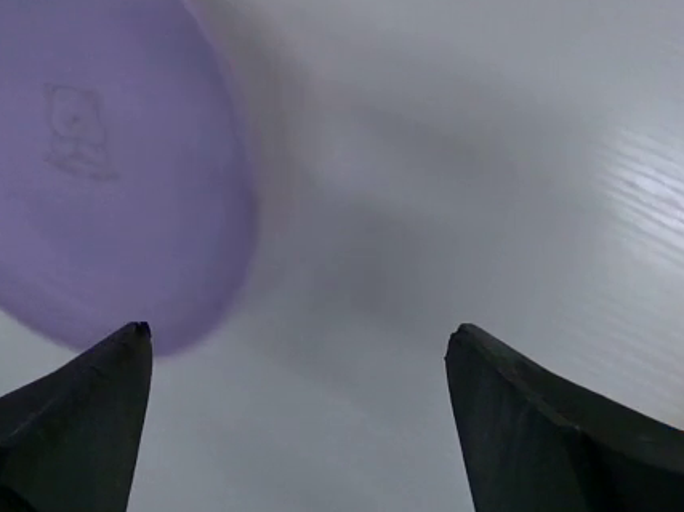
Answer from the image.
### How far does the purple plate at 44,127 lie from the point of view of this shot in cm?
The depth of the purple plate at 44,127 is 25.2 cm.

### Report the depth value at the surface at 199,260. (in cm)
The distance from the camera to the surface at 199,260 is 24.2 cm.

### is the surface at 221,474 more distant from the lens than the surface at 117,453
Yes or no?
yes

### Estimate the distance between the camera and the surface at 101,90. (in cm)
The surface at 101,90 has a depth from the camera of 23.5 cm.

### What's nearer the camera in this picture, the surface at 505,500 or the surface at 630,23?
Of the surface at 505,500 and the surface at 630,23, the shallower in depth is the surface at 505,500.

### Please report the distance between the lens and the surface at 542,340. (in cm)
From the lens, the surface at 542,340 is about 27.1 cm away.

